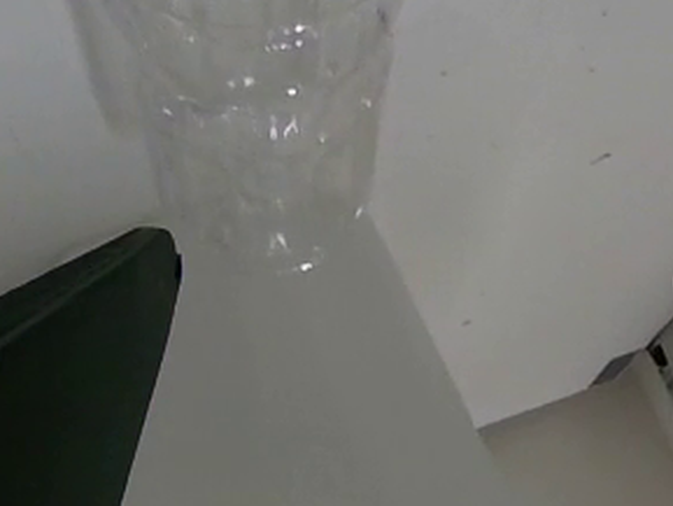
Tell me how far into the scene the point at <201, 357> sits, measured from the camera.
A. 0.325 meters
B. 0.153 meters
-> A
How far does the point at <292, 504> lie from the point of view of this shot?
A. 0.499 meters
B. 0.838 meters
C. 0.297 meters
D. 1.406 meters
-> C
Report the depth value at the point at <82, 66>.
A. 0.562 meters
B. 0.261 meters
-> B
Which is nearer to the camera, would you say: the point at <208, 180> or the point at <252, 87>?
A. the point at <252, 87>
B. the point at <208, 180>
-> A
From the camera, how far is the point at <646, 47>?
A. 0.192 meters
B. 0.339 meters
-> B
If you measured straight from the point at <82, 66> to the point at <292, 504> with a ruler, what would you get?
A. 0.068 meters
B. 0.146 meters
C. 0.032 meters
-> B
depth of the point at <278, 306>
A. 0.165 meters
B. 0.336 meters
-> B
